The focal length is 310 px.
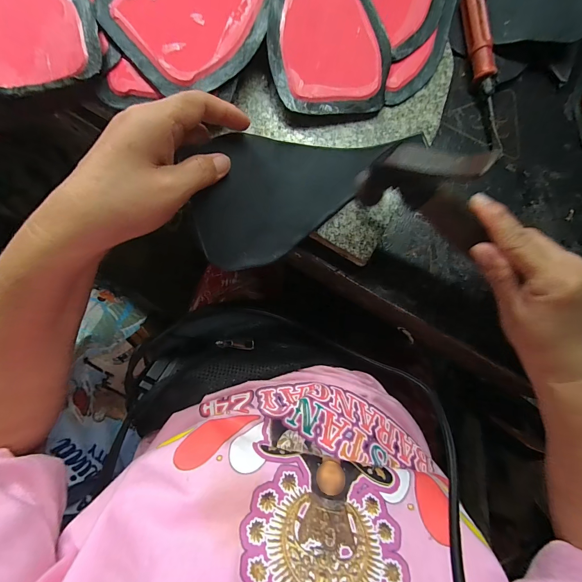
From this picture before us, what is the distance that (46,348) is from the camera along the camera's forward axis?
217mm

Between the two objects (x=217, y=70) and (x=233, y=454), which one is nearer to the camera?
(x=233, y=454)

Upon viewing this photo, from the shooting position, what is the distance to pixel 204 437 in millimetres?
240

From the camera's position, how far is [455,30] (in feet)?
1.05

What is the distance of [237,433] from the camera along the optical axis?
253 millimetres

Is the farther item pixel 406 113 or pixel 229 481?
pixel 406 113

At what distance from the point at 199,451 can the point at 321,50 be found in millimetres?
344

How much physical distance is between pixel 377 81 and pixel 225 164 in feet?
0.55

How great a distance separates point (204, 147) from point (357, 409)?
26.6 centimetres

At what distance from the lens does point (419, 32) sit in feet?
0.97

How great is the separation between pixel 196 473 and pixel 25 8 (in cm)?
37.1

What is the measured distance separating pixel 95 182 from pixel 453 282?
29.4 cm

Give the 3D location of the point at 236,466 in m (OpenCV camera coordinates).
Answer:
(-0.037, 0.120, 0.216)

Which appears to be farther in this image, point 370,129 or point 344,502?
point 370,129

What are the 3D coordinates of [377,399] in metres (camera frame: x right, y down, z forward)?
(0.091, 0.114, 0.329)

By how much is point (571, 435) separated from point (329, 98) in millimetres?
335

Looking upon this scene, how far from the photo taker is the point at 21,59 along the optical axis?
240mm

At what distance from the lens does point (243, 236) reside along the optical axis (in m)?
0.25

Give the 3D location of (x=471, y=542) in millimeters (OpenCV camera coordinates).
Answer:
(121, 169, 210)

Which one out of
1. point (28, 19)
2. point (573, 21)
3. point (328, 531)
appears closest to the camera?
point (328, 531)

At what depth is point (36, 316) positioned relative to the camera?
19.9cm

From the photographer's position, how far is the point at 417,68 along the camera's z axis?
0.968 ft

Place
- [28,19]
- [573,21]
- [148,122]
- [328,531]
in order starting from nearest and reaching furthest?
[148,122] → [328,531] → [28,19] → [573,21]
